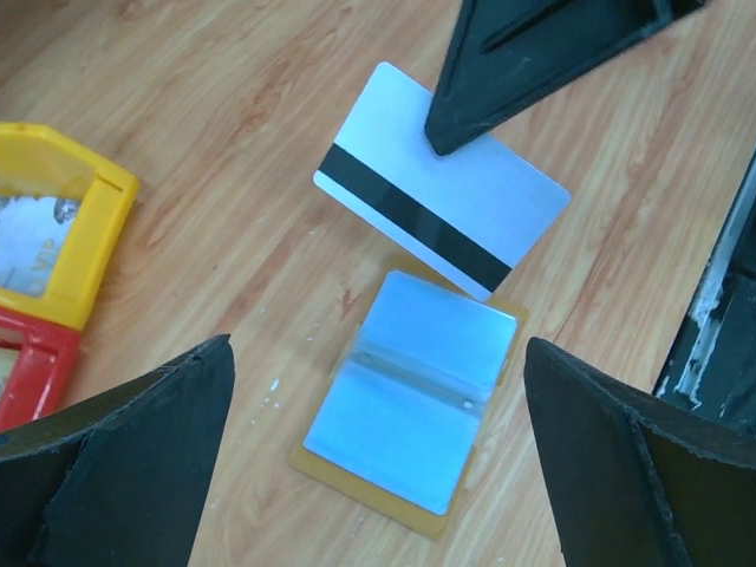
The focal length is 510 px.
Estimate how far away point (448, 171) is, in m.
0.189
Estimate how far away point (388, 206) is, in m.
0.200
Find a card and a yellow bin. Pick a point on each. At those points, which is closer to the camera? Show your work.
Card: at (466, 206), depth ≈ 19.2 cm
Yellow bin: at (2, 203), depth ≈ 39.1 cm
Compare the depths: 19.2 < 39.1
Answer: card
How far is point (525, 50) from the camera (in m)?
0.161
